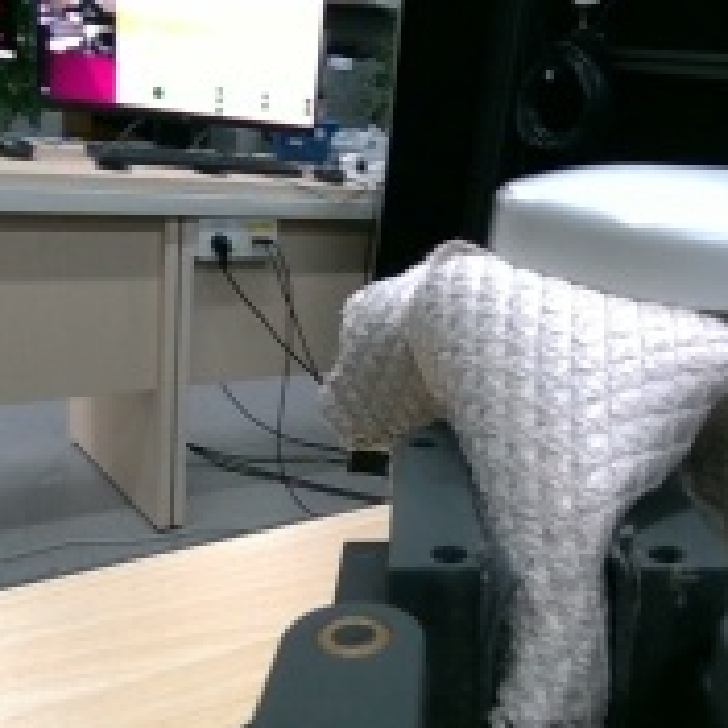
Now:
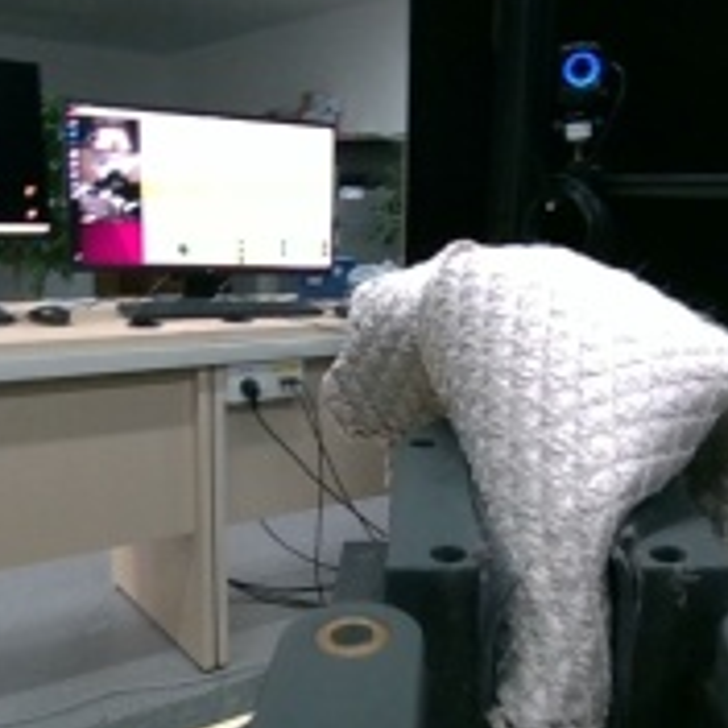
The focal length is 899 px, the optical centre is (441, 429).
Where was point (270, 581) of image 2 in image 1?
[231, 449]
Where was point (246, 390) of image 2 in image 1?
[216, 246]
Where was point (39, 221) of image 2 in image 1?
[3, 46]
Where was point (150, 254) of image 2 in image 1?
[123, 94]
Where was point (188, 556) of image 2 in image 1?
[147, 414]
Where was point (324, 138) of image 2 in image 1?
out of view
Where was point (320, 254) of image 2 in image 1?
[303, 111]
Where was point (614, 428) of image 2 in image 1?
moved
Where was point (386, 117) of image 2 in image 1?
out of view
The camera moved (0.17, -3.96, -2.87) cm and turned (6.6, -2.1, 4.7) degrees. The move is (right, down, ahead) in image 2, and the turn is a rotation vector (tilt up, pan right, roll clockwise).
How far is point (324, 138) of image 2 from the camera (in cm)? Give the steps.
Same point in image 1: out of view, so can't triangulate
Estimated depth ≈ 212.9 cm
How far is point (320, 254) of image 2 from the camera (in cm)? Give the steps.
Same point in image 1: (303, 111)
Lens distortion: small
With the camera's turn undone = (303, 111) rotated by (-6.6, 2.1, -4.7) degrees = (320, 235)
Disparity in y = 235 - 254 = -19 px
Pixels from centre = 235 - 429 = -194 px
Depth = (focal length * move down - pixels from centre * move ahead) / disparity = (899 * (-3.96) - (-194) * (-2.87)) / (-19) = (-3560.04 - 556.78) / (-19) = -4116.82 / (-19) = 216.7 cm
